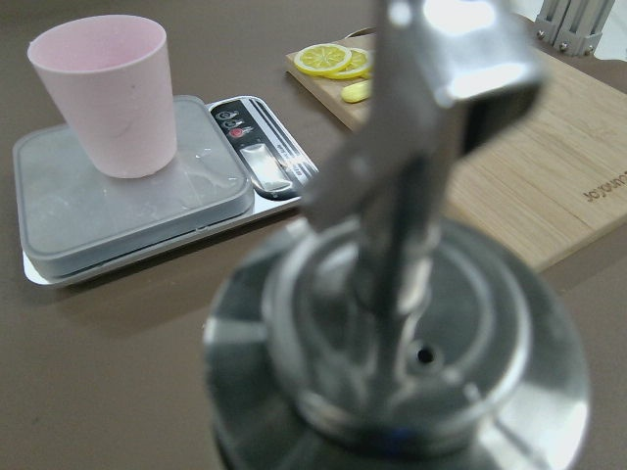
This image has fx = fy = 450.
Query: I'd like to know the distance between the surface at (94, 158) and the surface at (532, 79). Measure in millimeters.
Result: about 284 mm
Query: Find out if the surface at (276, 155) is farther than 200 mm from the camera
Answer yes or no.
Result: yes
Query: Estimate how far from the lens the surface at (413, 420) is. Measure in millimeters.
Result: about 100 mm
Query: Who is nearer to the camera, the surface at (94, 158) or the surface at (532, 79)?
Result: the surface at (532, 79)
